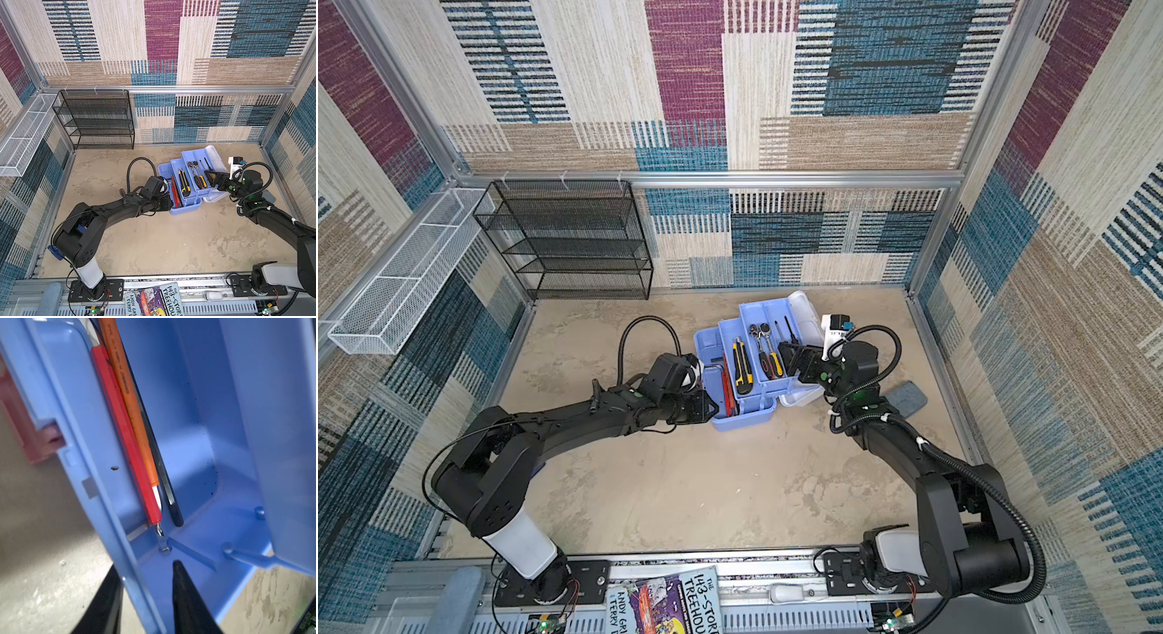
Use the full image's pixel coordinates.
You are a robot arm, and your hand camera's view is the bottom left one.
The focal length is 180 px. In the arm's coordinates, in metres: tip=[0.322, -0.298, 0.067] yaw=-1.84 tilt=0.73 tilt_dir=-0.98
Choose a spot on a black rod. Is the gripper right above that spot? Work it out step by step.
Black rod: pixel (162, 473)
Going straight down, the gripper lands at: (112, 545)
Gap right in the image ≈ 0.039 m
Gap up in the image ≈ 0.052 m
Image right, in the arm's axes = (cos(yaw), sin(yaw)) = (cos(-1.84), sin(-1.84)) = (-0.266, -0.964)
Image up, in the arm's axes = (-sin(yaw), cos(yaw)) = (0.964, -0.266)
Move = gap right * image right + gap up * image up = 0.039 * (-0.266, -0.964) + 0.052 * (0.964, -0.266) = (0.040, -0.051) m
New position = tip + move = (0.322, -0.298) + (0.040, -0.051) = (0.362, -0.349) m
Distance to move = sqrt(0.040^2 + (-0.051)^2) = 0.065 m
Lined up (within 0.02 m)? 0.065 >= 0.02, so no
